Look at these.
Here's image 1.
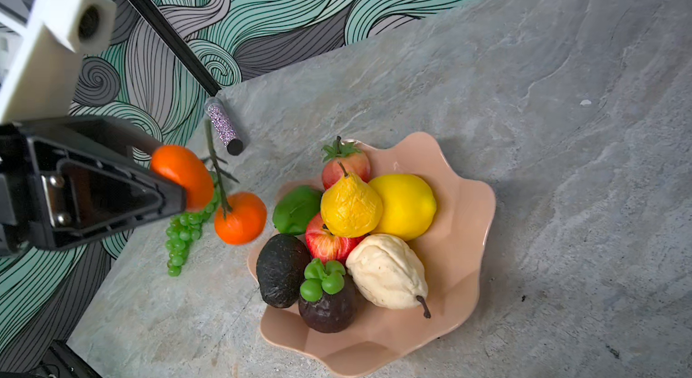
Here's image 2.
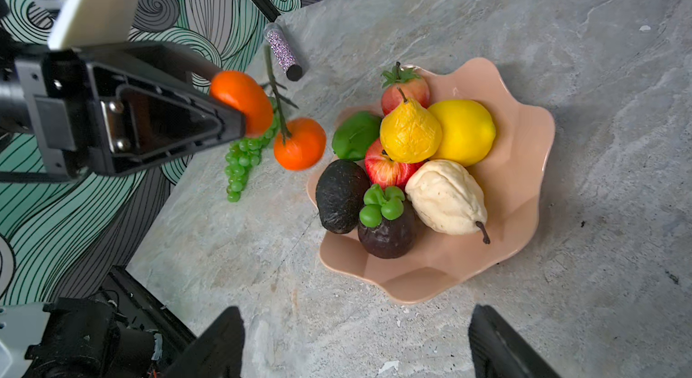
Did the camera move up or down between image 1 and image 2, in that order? Down.
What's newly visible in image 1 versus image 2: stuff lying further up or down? Up.
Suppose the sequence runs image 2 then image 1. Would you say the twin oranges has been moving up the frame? No.
